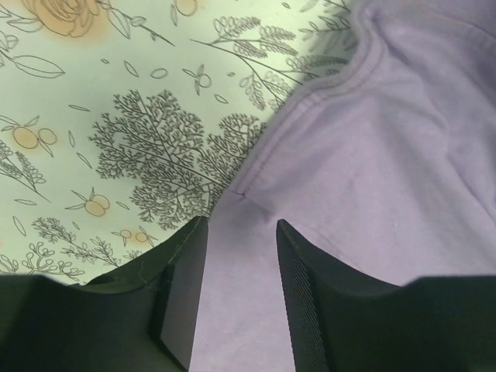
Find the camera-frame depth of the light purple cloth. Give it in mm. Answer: 158 mm
